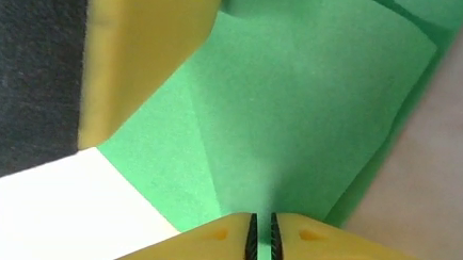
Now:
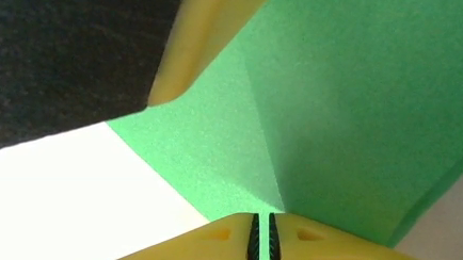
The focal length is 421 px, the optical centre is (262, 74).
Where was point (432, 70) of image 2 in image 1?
[337, 100]
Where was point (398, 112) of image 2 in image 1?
[317, 135]
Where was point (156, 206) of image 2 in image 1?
[149, 218]
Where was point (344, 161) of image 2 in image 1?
[283, 177]
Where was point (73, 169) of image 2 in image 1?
[84, 187]
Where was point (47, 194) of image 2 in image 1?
[67, 209]
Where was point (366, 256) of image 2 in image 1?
on the gripper
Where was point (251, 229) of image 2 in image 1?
on the gripper
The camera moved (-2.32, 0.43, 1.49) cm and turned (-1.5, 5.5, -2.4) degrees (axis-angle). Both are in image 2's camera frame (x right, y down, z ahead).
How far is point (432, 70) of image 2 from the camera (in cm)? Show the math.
Match in image 1: (337, 100)
Lens distortion: small
Corrected for the turn = (337, 100) rotated by (1.5, -5.5, 2.4) degrees = (295, 91)
Shift in x = 295 − 432 = -137 px
Pixels from centre = 295 − 262 = 33 px
Depth = (focal length × move right − pixels from centre × move ahead) / shift = (421 × (-2.32) − 33 × 1.49) / (-137) = (-976.72 − 49.17) / (-137) = -1025.89 / (-137) = 7.5 cm
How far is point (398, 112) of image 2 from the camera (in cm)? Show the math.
Match in image 1: (317, 135)
Lens distortion: small
Corrected for the turn = (317, 135) rotated by (1.5, -5.5, 2.4) degrees = (274, 125)
Shift in x = 274 − 398 = -124 px
Pixels from centre = 274 − 262 = 12 px
Depth = (focal length × move right − pixels from centre × move ahead) / shift = (421 × (-2.32) − 12 × 1.49) / (-124) = (-976.72 − 17.88) / (-124) = -994.6 / (-124) = 8.0 cm
